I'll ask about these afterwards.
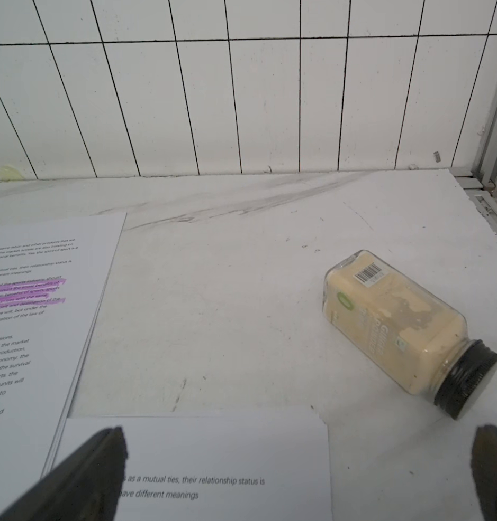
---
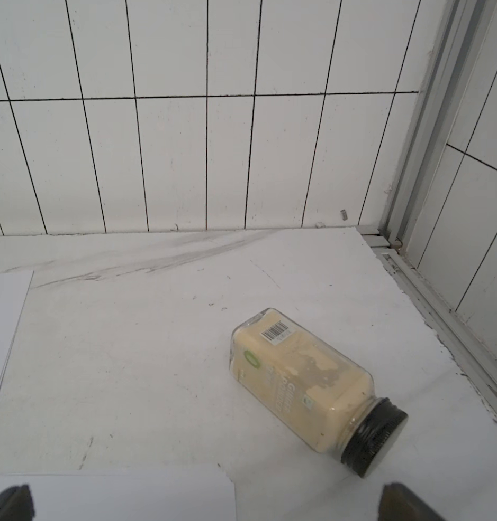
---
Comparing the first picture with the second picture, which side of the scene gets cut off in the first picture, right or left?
Right
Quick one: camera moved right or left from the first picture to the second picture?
Right
